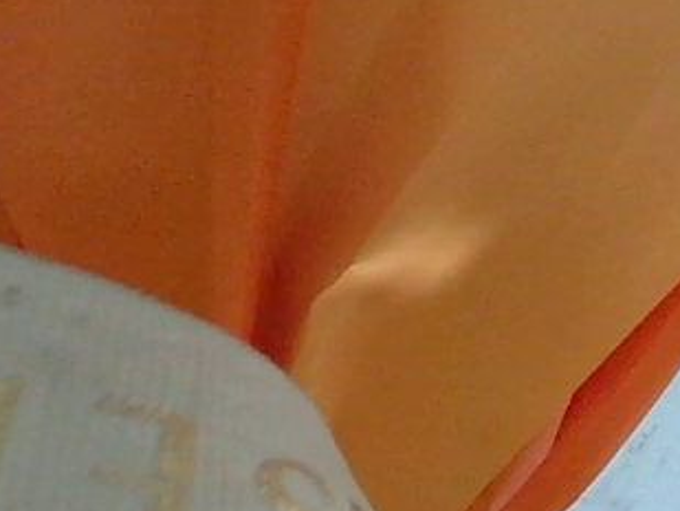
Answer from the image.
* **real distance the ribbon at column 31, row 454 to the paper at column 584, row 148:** 5.7 cm
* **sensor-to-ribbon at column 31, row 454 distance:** 5.7 cm
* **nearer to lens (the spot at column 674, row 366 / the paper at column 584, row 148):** The paper at column 584, row 148
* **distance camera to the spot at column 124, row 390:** 6.1 cm
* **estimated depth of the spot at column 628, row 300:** 9.1 cm
